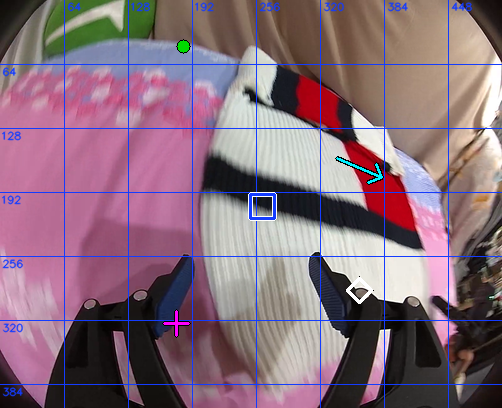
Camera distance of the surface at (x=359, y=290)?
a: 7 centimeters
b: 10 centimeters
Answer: a
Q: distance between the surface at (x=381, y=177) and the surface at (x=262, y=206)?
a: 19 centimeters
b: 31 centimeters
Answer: b
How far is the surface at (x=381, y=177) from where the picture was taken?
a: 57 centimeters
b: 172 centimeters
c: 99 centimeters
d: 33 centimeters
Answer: d
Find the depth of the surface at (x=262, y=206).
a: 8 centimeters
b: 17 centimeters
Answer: b
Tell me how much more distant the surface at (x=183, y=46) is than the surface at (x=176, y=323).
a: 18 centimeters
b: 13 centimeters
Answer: a
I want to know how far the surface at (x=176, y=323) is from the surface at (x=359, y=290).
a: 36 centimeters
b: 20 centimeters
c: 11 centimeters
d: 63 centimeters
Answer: c
